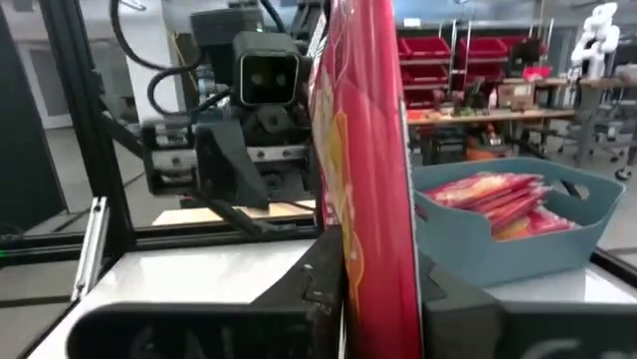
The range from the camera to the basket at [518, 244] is 389 mm.
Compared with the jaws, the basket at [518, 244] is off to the right.
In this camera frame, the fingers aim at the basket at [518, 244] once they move down.
